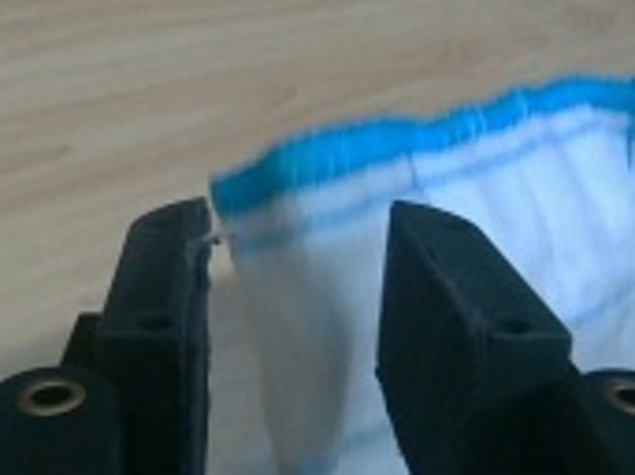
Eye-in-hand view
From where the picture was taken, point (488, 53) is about 15.2 inches away.
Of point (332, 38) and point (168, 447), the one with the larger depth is point (332, 38).
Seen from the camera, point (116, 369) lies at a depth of 2.9 inches.
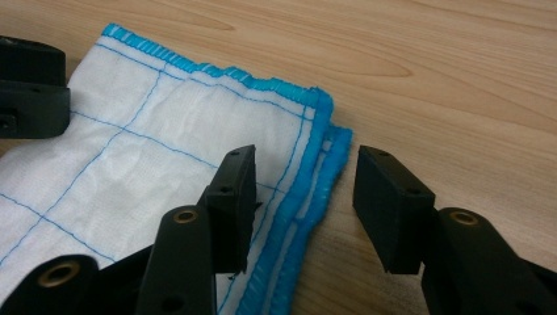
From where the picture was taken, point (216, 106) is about 4.8 inches away.
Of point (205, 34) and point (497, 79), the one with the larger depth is point (205, 34).
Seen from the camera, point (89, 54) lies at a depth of 5.3 inches.
